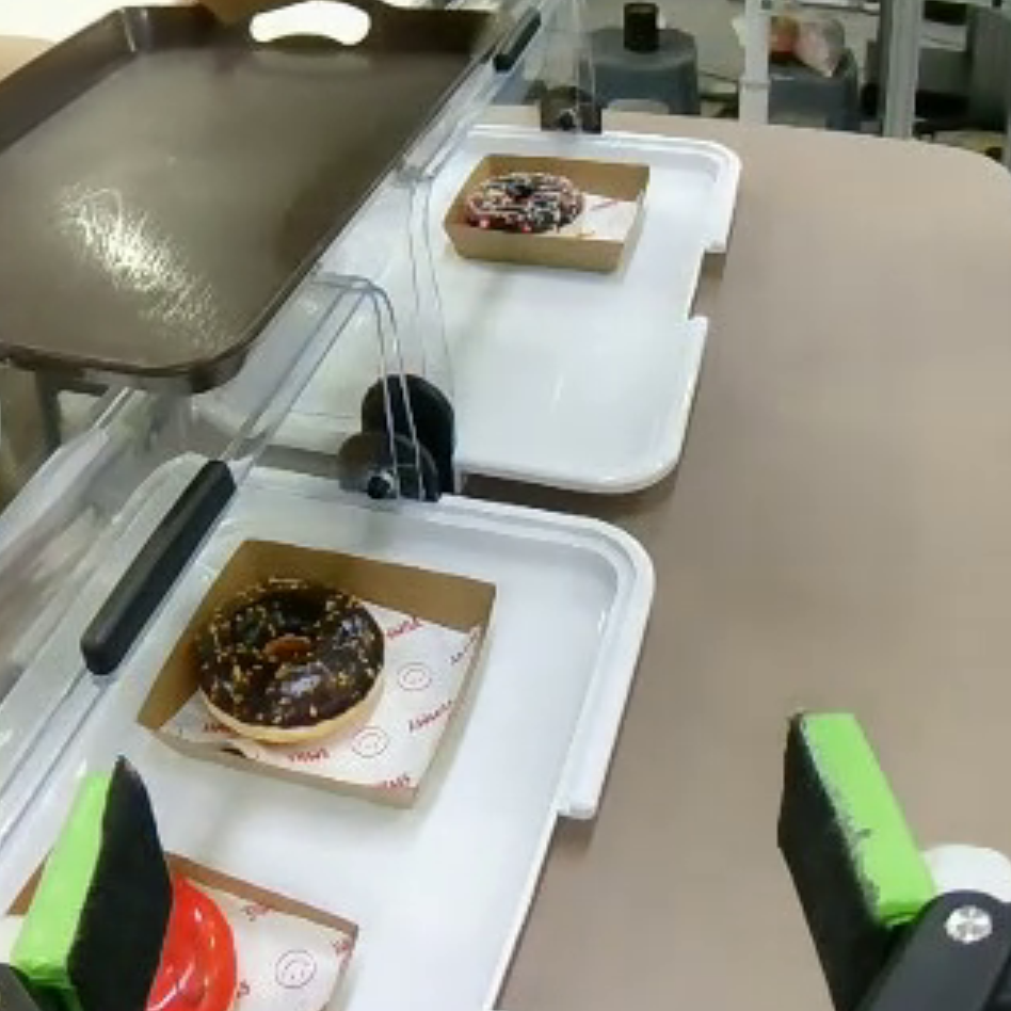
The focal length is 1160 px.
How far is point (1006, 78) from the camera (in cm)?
254.4
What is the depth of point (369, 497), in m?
0.641
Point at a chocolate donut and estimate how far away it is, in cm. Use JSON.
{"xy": [292, 651], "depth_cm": 55.5}
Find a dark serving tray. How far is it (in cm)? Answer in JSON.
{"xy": [87, 206], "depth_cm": 54.9}
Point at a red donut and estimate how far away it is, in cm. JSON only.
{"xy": [193, 990], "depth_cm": 41.8}
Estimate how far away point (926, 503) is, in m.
0.631
